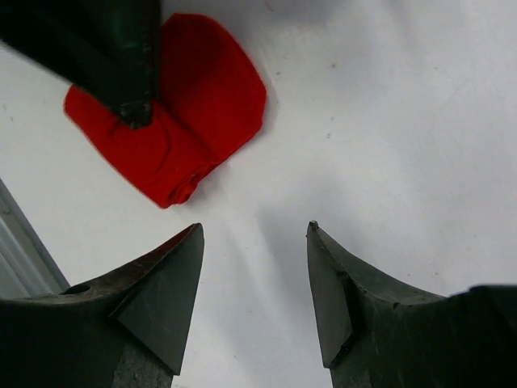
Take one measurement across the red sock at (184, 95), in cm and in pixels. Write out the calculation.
Real size ≈ 9.8 cm
Edges: (108, 161), (240, 47)
Size in pixels = √((240 - 108)² + (161 - 47)²) = 174 px
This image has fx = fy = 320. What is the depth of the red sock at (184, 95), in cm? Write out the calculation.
Depth = focal length · real size / size in pixels = 320 · 9.8 / 174 = 18.0 cm
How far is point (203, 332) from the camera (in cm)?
23.8
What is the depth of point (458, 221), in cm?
19.7
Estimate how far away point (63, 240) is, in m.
0.229
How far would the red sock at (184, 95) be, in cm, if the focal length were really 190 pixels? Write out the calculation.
Depth = focal length · real size / size in pixels = 190 · 9.8 / 174 = 10.7 cm
